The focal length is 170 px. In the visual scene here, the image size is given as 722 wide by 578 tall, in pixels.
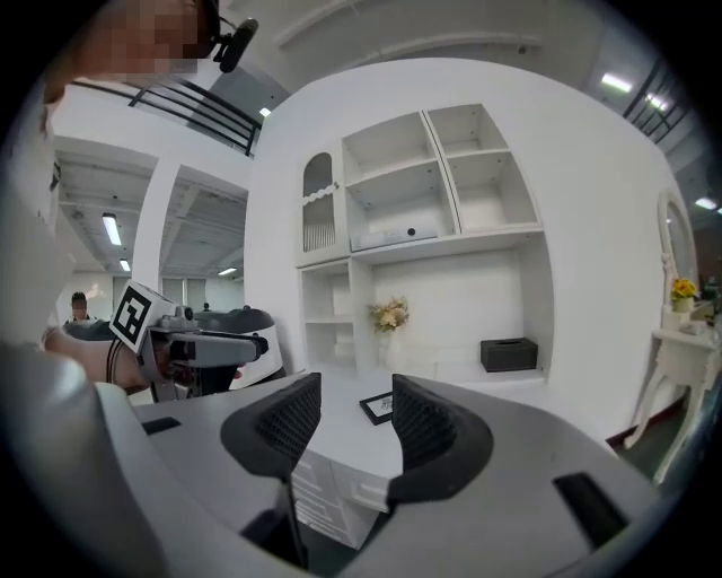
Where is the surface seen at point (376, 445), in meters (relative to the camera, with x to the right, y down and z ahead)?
(0.044, 0.346, 0.302)

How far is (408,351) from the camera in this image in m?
0.774

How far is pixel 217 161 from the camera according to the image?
120.3cm

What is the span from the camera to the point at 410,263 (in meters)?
0.806

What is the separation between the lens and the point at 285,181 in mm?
1247

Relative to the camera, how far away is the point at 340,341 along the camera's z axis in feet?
3.195

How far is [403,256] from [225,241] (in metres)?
3.786

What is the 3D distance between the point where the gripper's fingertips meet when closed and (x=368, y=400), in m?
0.491

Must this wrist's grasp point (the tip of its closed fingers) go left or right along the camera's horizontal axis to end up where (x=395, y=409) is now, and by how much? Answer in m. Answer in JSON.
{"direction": "right", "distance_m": 0.033}

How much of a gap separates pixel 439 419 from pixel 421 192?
35.47 inches

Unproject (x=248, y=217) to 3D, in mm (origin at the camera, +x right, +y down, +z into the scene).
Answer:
(-1106, -749, 1504)

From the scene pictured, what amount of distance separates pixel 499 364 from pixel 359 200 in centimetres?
94.1

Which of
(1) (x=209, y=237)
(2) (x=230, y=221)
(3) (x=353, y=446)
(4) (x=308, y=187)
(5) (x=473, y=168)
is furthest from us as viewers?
(1) (x=209, y=237)

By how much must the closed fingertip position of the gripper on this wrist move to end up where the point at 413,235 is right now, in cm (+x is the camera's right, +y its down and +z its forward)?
(20.2, -24.2, 44.8)

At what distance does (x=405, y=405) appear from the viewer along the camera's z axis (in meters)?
0.089

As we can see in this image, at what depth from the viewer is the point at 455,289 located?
0.707 meters

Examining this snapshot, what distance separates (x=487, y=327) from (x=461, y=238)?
1.417 ft

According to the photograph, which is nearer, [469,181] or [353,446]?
[353,446]

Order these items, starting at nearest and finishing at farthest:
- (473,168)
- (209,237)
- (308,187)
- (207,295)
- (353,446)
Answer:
1. (353,446)
2. (473,168)
3. (308,187)
4. (209,237)
5. (207,295)

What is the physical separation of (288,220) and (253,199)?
755 millimetres

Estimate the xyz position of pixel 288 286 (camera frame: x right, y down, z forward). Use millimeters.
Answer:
(-490, -29, 1173)

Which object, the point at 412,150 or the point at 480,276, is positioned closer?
the point at 480,276

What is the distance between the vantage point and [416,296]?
785 millimetres

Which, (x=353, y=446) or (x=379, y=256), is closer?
(x=353, y=446)

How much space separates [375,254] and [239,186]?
1.847m

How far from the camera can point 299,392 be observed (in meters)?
0.081

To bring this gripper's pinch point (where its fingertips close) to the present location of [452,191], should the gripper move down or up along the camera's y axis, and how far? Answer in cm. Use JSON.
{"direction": "up", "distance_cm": 39.6}
